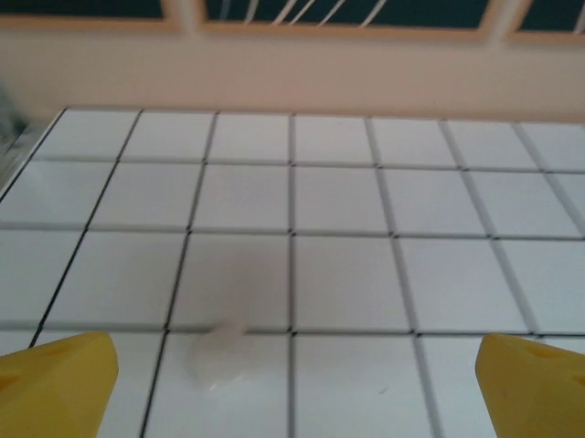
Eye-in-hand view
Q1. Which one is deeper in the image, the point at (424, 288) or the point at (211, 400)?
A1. the point at (424, 288)

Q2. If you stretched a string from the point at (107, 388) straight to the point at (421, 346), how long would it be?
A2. 251mm

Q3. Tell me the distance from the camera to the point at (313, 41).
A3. 416mm

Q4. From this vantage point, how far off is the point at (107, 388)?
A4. 91mm

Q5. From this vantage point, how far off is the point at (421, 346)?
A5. 284mm

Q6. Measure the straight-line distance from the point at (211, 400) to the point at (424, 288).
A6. 197mm

